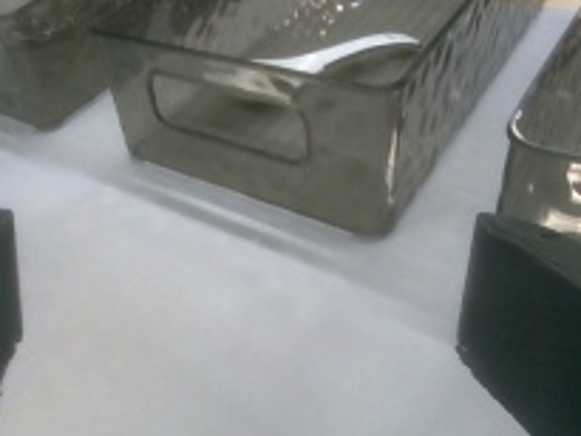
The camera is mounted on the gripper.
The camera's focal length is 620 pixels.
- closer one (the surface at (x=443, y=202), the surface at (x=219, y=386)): The surface at (x=219, y=386).
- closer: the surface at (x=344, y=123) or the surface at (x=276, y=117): The surface at (x=344, y=123).
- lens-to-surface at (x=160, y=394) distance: 8.8 in.
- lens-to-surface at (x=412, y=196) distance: 11.5 in.
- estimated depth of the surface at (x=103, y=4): 14.0 in.
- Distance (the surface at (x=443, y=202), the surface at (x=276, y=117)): 4.2 in.
